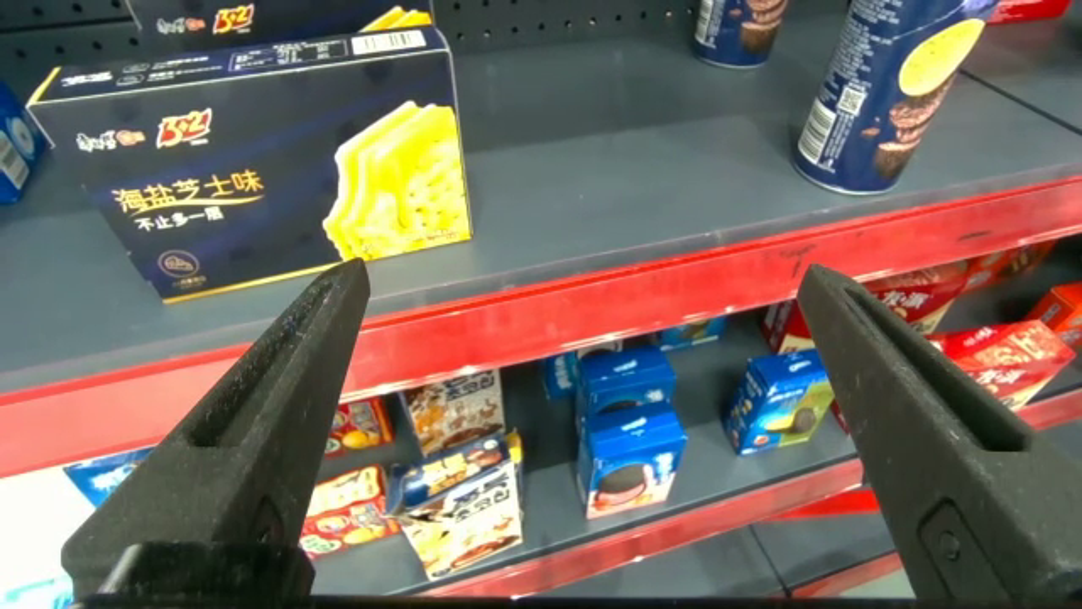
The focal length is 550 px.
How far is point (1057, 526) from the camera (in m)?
0.066
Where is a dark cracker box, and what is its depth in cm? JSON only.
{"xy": [254, 161], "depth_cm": 23.7}
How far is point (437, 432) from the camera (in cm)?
61.2
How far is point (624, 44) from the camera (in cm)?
48.1
